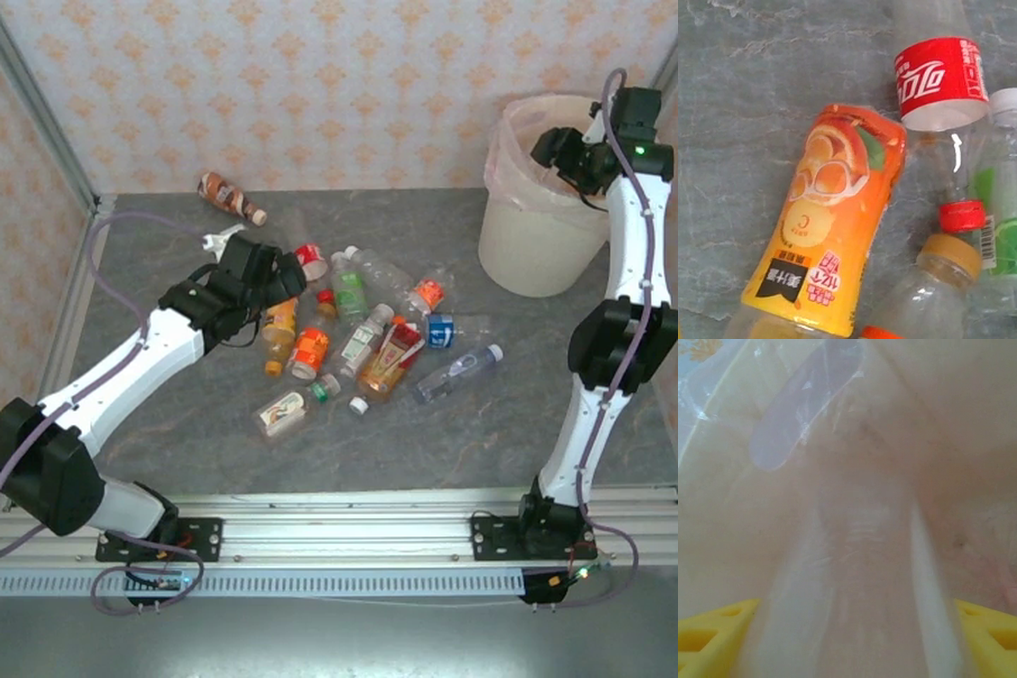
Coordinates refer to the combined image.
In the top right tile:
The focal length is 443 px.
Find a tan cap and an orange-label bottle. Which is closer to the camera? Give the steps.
Tan cap: at (952, 255), depth ≈ 27.2 cm
Orange-label bottle: at (834, 225), depth ≈ 23.3 cm
Compare the depths: 23.3 < 27.2
Closer to the camera: orange-label bottle
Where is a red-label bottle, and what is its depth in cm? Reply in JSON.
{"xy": [939, 85], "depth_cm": 28.6}
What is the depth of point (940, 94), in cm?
28.5
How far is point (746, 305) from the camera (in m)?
0.219
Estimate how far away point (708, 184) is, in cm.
27.5
